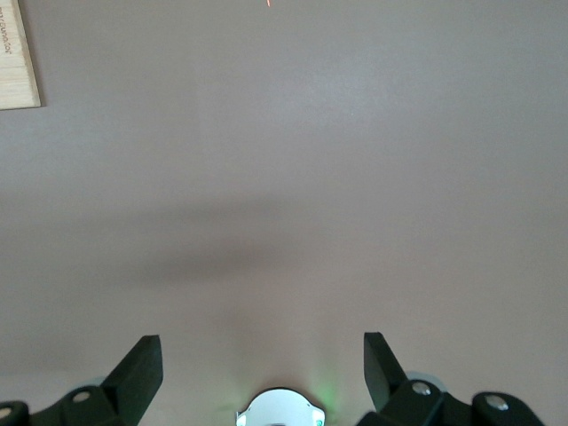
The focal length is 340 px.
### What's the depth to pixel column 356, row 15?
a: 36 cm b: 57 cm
b

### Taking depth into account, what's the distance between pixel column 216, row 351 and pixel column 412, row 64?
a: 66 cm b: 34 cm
a

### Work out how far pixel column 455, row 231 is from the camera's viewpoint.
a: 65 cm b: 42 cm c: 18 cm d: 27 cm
a

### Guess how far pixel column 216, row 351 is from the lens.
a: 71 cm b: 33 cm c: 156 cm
a

